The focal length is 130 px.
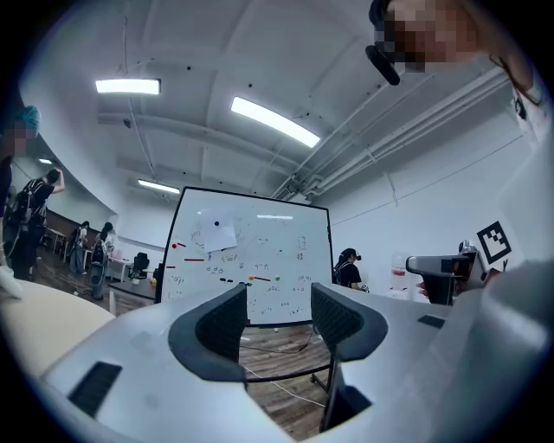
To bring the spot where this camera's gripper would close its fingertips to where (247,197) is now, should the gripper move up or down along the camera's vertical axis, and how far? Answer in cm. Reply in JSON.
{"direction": "up", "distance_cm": 23.3}

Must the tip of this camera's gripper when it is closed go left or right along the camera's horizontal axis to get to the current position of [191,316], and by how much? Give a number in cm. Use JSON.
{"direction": "left", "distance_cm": 4.8}

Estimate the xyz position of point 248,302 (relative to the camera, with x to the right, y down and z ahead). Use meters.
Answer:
(-0.183, 0.503, 0.722)

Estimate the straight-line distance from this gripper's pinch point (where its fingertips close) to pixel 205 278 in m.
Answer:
0.81

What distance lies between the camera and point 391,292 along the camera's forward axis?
129.1 cm

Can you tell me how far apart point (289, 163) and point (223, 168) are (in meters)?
1.65

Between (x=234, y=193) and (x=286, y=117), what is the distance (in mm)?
1212

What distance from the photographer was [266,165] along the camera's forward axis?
271.1cm

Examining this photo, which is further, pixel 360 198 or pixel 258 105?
pixel 360 198

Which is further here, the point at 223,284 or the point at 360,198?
the point at 360,198

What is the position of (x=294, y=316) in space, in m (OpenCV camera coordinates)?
(0.108, 0.632, 0.752)

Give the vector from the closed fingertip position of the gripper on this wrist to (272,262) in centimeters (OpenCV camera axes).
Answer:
(-4.9, 22.4, 74.0)

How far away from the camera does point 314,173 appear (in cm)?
279.2

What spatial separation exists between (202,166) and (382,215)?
406.9 centimetres

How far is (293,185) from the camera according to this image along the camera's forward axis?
310.2 centimetres

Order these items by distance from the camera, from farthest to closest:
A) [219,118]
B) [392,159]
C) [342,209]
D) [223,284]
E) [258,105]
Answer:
[342,209]
[219,118]
[392,159]
[258,105]
[223,284]

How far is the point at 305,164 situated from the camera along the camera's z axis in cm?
290.7

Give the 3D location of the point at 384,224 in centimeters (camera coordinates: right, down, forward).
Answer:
(182.9, 5.7, 188.8)

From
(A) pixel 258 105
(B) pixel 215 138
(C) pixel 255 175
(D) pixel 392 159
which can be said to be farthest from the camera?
(C) pixel 255 175

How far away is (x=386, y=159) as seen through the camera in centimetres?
183.9

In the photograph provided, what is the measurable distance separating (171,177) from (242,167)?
2260 mm

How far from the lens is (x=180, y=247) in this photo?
0.72m

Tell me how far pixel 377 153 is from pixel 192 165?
13.337 ft

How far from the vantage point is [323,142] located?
1804 millimetres

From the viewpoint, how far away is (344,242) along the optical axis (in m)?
2.62

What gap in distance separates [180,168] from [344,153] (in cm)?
414.0
